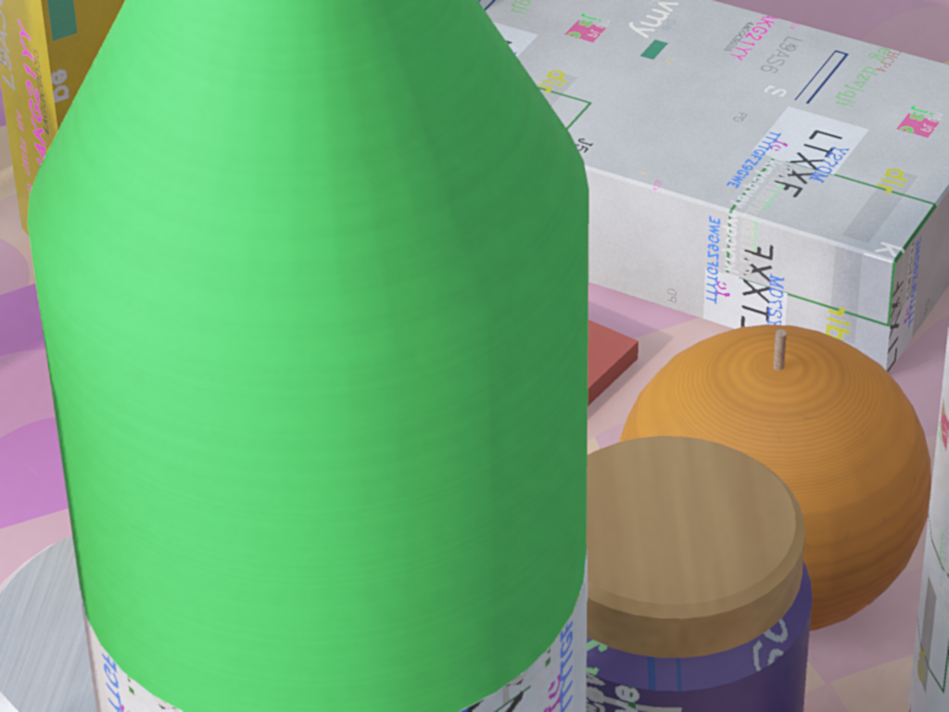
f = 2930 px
Checking the spot at pixel (x=746, y=126) against the jar seen at (x=693, y=581), the farther from the camera turns out to be the spot at pixel (x=746, y=126).
The straight-line distance between the spot at pixel (x=746, y=126) and the spot at pixel (x=778, y=100) is 16 mm.
The spot at pixel (x=883, y=509) lies at roughly 672 mm from the camera.
The spot at pixel (x=883, y=509) lies at a distance from the jar seen at (x=693, y=581) of about 100 mm.
